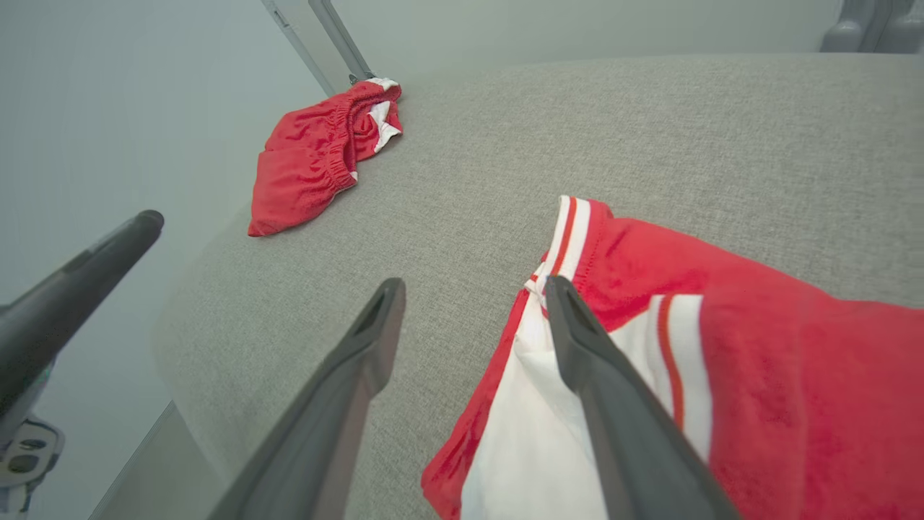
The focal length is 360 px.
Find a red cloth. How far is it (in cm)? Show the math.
Location: (332, 134)
Endpoints: (251, 207), (397, 84)
Span in pixels = sqrt((397 - 251)^2 + (207 - 84)^2) = 191 px
Physical span: about 21.6 cm
Distance from the camera = focal length * physical span / span in pixels = 360 * 21.6 / 191 = 40.7 cm
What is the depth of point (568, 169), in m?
0.246
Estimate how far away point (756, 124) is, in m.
0.211
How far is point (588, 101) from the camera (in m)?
0.287
